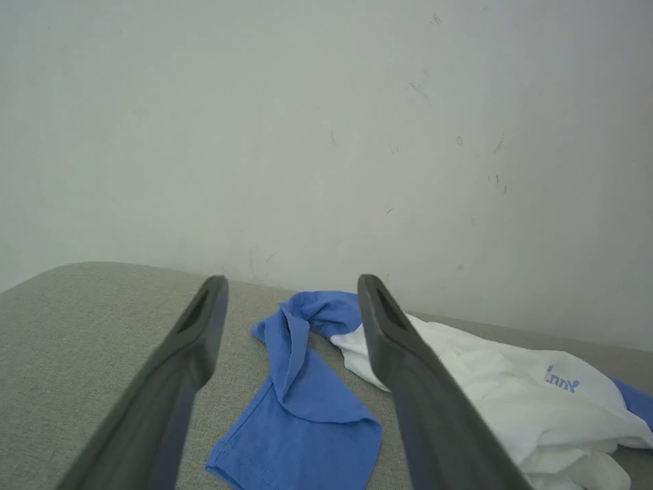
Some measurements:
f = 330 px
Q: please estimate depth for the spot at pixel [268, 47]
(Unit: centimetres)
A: 49.4 centimetres from the camera.
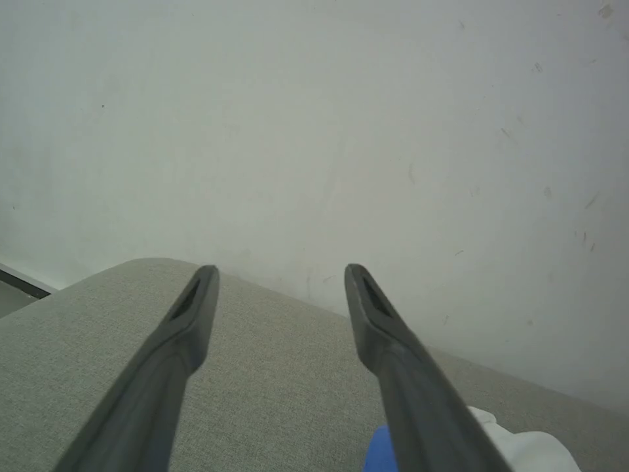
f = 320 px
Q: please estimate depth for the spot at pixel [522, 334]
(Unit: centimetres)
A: 56.6 centimetres from the camera.
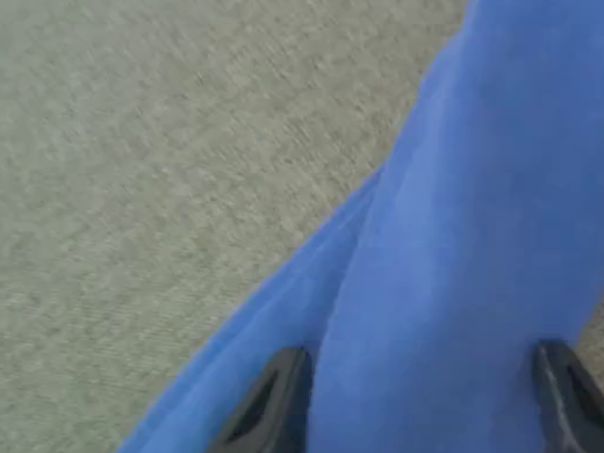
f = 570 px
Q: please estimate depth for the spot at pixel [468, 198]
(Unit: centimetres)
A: 9.1 centimetres from the camera.
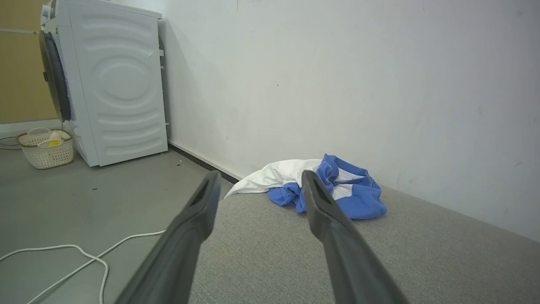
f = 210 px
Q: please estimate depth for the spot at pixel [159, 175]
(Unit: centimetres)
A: 120.9 centimetres from the camera.
